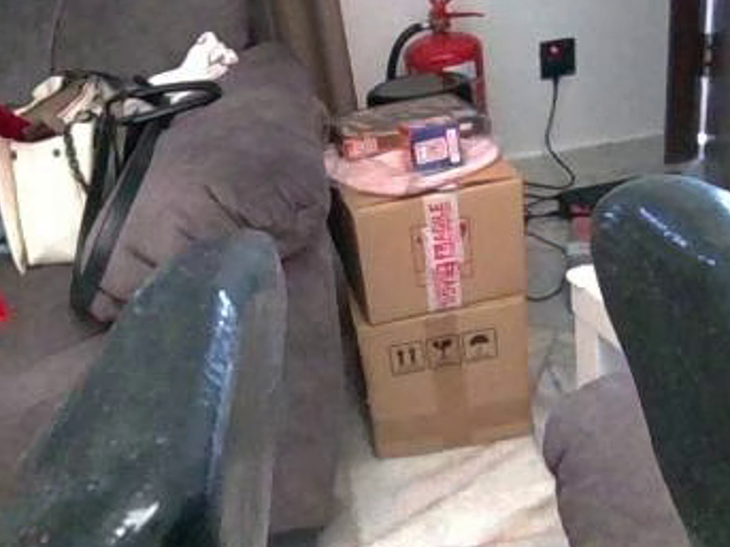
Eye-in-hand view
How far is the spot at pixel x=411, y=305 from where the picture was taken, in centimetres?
Roughly 116.0 centimetres.

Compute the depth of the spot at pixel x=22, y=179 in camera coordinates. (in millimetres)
Roughly 992 millimetres.

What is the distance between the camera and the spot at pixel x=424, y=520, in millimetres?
1162 millimetres.

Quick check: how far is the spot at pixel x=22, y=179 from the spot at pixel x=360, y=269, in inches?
Around 16.9 inches.

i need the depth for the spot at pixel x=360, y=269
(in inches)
44.6 inches or so.

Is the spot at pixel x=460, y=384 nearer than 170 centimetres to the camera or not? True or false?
true

